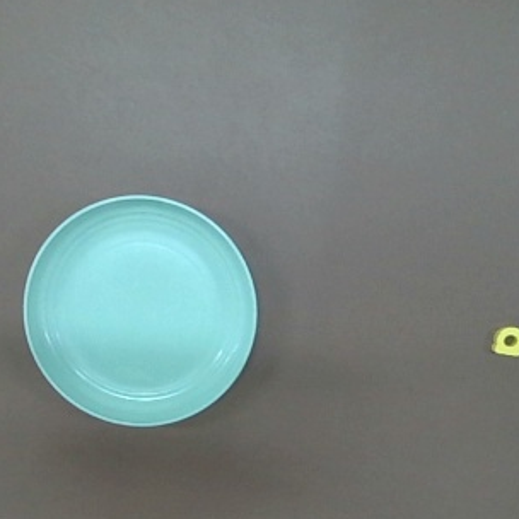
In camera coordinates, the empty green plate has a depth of 0.583 m.
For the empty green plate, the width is 0.200 m.
